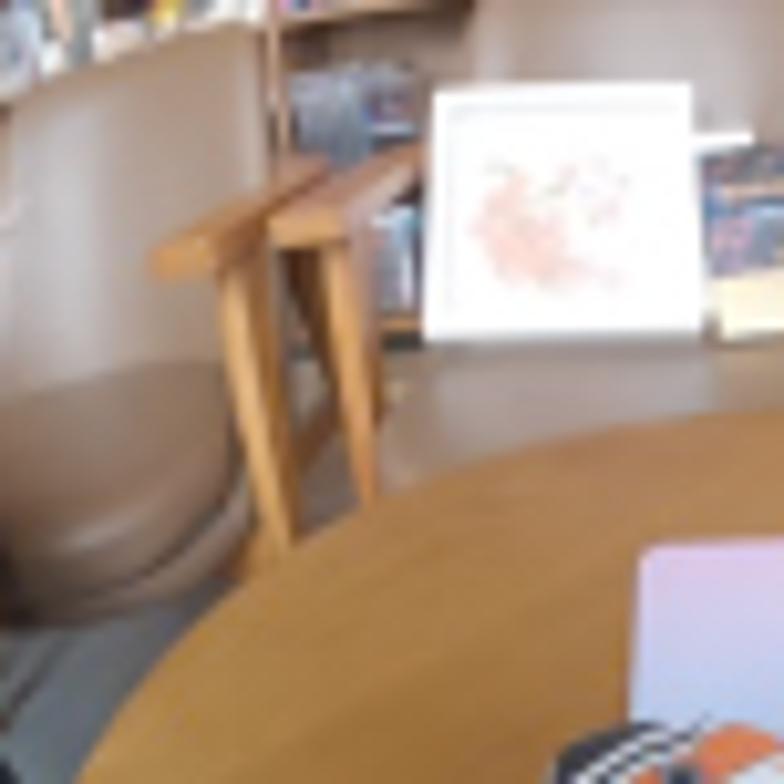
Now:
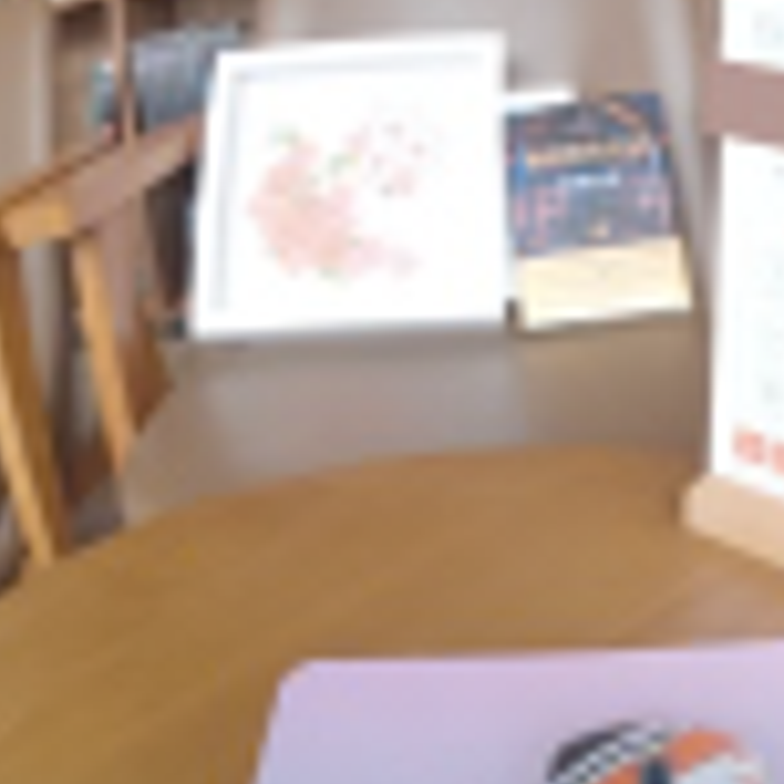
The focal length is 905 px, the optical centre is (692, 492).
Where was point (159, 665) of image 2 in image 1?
[527, 551]
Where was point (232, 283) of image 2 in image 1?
[458, 293]
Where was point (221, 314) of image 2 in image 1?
[449, 320]
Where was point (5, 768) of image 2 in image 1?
[395, 627]
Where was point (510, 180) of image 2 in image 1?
[705, 210]
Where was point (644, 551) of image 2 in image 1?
out of view
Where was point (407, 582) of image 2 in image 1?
[718, 495]
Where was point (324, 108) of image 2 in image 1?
[537, 144]
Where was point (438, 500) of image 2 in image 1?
[726, 443]
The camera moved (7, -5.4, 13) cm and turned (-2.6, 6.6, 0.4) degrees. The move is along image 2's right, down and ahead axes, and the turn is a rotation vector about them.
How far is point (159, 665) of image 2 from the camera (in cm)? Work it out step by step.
Match in image 1: (527, 551)
Lens distortion: too large to triangulate
Depth ≈ 29.0 cm
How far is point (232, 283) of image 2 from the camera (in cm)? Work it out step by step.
Match in image 1: (458, 293)
Lens distortion: too large to triangulate
Depth ≈ 71.9 cm
